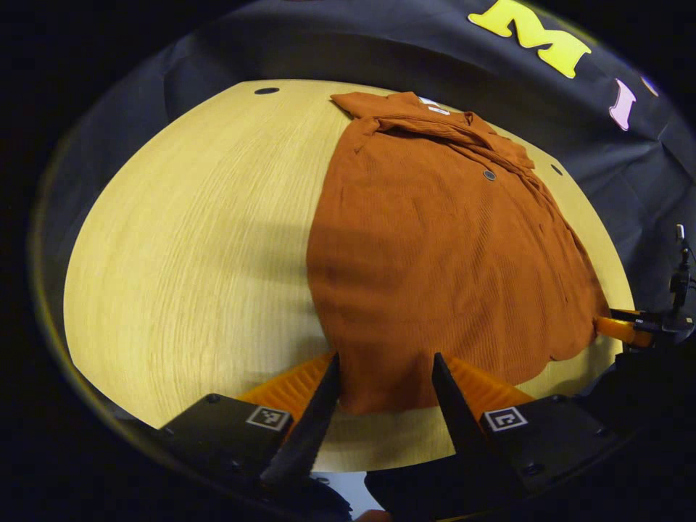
How distant is the point at (212, 347) from the point at (507, 341) (inches)?
About 8.9 inches.
If you measured from the camera, would the point at (225, 309) or the point at (373, 91) be closer?
The point at (225, 309).
What depth does the camera see the point at (223, 270) at (inches)?
About 6.1 inches.
How far from the camera would you say the point at (448, 113) is (inches)?
About 14.9 inches.
How much distance separates the camera from the point at (507, 341) (inches)?
About 5.8 inches.
Please tell me the depth of the point at (212, 347) as seen from the camera. (in inches)
About 5.0 inches.
Tell me the distance between the camera and the point at (225, 129). (in inches)
About 9.6 inches.
Tell me how far it is between the point at (448, 113) and the point at (223, 270). (in inches)
About 20.9 inches.
